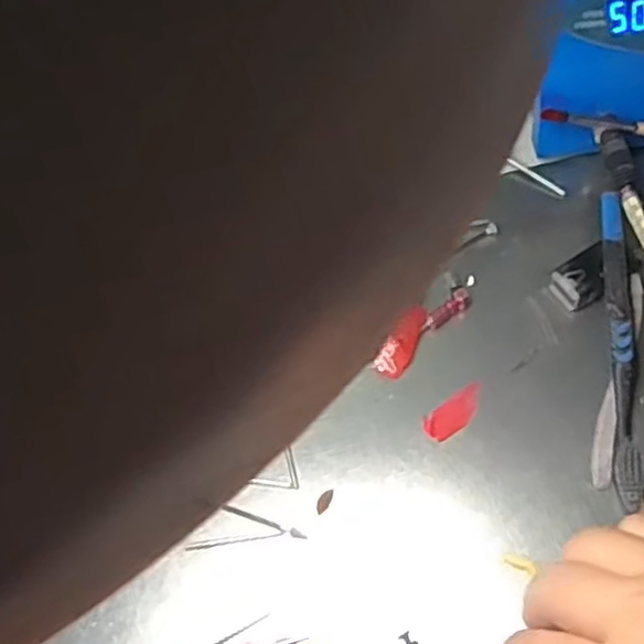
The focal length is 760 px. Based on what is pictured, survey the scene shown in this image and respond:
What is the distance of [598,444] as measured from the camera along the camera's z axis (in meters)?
0.341

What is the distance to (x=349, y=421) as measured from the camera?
370 mm

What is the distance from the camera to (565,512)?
0.328 m

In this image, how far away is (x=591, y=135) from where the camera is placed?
0.426 m

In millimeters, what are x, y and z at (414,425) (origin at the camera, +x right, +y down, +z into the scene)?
(46, 51, 362)

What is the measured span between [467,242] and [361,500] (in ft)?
0.519

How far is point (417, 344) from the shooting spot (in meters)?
0.386

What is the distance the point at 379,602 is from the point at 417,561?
24 mm

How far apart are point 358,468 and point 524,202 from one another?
0.180 metres

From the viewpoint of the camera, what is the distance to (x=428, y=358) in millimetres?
384

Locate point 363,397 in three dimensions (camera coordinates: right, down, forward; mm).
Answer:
(22, 39, 375)

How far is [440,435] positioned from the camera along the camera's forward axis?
1.174 feet

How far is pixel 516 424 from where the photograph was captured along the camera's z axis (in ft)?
1.172

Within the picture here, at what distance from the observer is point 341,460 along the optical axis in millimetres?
359

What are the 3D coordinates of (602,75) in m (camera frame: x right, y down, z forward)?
(0.154, -0.132, 0.410)

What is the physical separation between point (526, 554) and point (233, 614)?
5.14 inches
